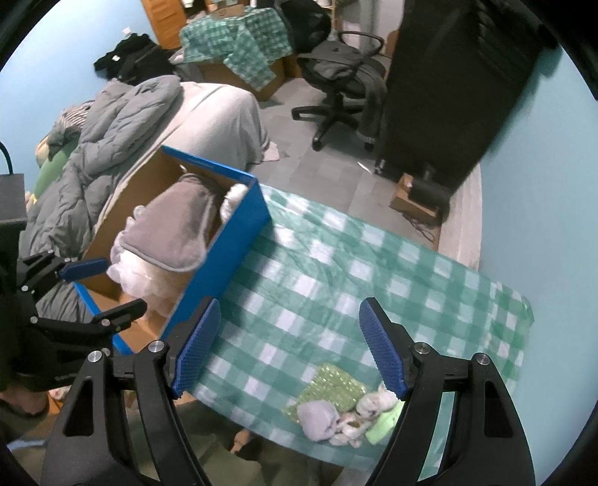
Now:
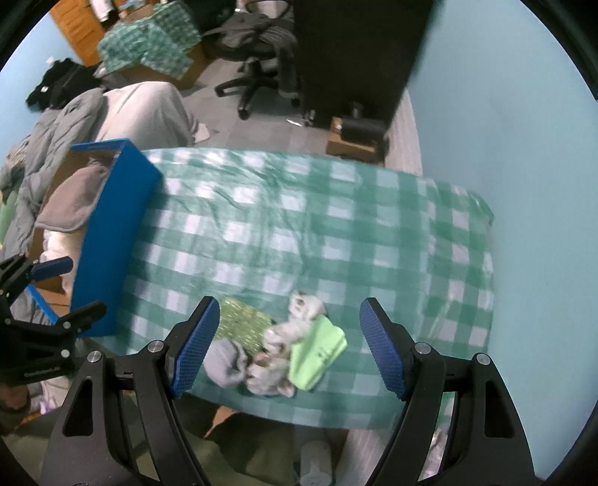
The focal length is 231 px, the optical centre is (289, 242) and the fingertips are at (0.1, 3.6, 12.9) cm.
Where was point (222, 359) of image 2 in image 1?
[324, 419]
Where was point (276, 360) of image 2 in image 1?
[365, 423]
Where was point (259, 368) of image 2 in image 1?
[350, 428]
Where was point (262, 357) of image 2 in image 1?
[354, 419]
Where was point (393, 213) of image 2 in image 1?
[470, 311]
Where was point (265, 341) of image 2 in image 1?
[361, 407]
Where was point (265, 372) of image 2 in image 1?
[356, 432]
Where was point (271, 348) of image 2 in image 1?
[364, 413]
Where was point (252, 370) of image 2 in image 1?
[341, 428]
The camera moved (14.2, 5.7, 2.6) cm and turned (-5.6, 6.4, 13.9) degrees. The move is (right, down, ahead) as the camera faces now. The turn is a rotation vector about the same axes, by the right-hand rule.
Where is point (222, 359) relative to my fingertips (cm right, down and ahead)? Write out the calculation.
Same point in image 1: (324, 419)
Lens distortion: too large to triangulate
Estimated depth ~ 22.3 cm
Right of the camera ~ -7.4 cm
Down from the camera ~ 12.9 cm
From the fingertips = (right, down, depth) - fingertips = (-7.4, 12.9, 22.3) - (0.1, 3.6, 12.9) = (-7.5, 9.3, 9.4) cm
Between the fingers? no
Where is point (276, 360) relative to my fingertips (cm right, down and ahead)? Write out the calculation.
Same point in image 1: (365, 423)
Lens distortion: too large to triangulate
Estimated depth ~ 23.4 cm
Right of the camera ~ -1.4 cm
Down from the camera ~ 13.3 cm
From the fingertips = (right, down, depth) - fingertips = (-1.4, 13.3, 23.4) - (0.1, 3.6, 12.9) = (-1.5, 9.7, 10.5) cm
Between the fingers? no
